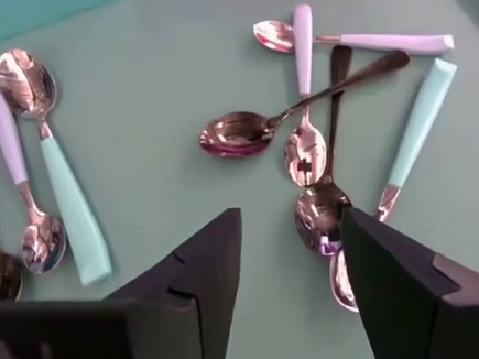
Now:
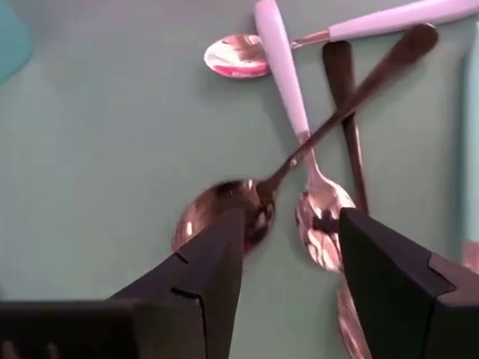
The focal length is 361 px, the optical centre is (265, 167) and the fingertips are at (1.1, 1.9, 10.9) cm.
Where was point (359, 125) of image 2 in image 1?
[342, 100]
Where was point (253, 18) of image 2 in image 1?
[292, 14]
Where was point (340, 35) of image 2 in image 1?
[347, 42]
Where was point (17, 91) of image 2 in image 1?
[107, 15]
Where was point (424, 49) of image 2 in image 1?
[398, 66]
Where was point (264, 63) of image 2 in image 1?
[292, 44]
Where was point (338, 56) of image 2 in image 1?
[342, 55]
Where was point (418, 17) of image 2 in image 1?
[401, 45]
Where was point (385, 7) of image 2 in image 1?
[382, 32]
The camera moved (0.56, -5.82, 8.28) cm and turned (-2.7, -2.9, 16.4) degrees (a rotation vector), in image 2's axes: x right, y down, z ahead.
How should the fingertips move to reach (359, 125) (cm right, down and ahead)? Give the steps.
Match in image 1: (342, 100)
Lens distortion: small
Without the rotation = (342, 100) rotated by (2.7, 2.9, -16.4) degrees = (337, 59)
Parallax in y = 59 − 125 = -66 px
Pixels from centre = 59 − 167 = -108 px
Depth = (focal length × move down − pixels from centre × move ahead) ÷ parallax = (361 × (-5.82) − (-108) × 8.28) ÷ (-66) = (-2101.02 − (-894.24)) ÷ (-66) = -1206.78 ÷ (-66) = 18.3 cm
Right of the camera = (x − centre x) × depth ÷ focal length = (359 − 265) × 18.3 ÷ 361 = 4.8 cm
Down from the camera = (y − centre y) × depth ÷ focal length = (125 − 167) × 18.3 ÷ 361 = -2.1 cm
From the fingertips = (right, down, depth) − fingertips = (4.8, -2.1, 18.3) − (1.1, 1.9, 10.9) = (3.7, -4.0, 7.4) cm
If I closed now, would that point be between the fingertips? no
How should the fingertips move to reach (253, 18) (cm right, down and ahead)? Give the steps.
Match in image 1: (292, 14)
Lens distortion: small
Without the rotation = (292, 14) rotated by (2.7, 2.9, -16.4) degrees = (263, -11)
Parallax in y = -11 − 18 = -29 px
Pixels from centre = -11 − 167 = -178 px
Depth = (focal length × move down − pixels from centre × move ahead) ÷ parallax = (361 × (-5.82) − (-178) × 8.28) ÷ (-29) = (-2101.02 − (-1473.84)) ÷ (-29) = -627.18 ÷ (-29) = 21.6 cm
Right of the camera = (x − centre x) × depth ÷ focal length = (253 − 265) × 21.6 ÷ 361 = -0.7 cm
Down from the camera = (y − centre y) × depth ÷ focal length = (18 − 167) × 21.6 ÷ 361 = -8.9 cm
From the fingertips = (right, down, depth) − fingertips = (-0.7, -8.9, 21.6) − (1.1, 1.9, 10.9) = (-1.8, -10.8, 10.7) cm
If I closed now, would that point be between the fingertips? no
